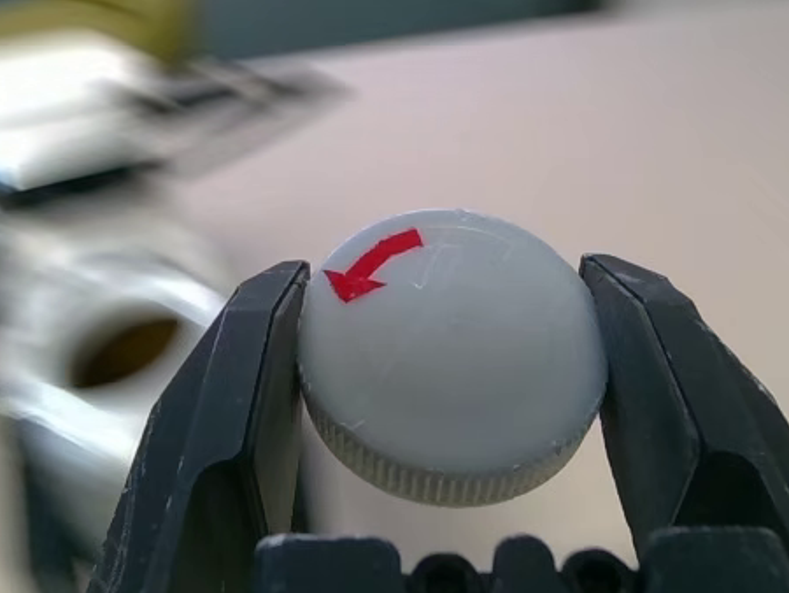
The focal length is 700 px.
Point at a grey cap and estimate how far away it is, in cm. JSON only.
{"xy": [449, 353], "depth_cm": 10.9}
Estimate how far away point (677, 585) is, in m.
0.059
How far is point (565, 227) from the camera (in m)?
0.508
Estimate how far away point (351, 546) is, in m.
0.064
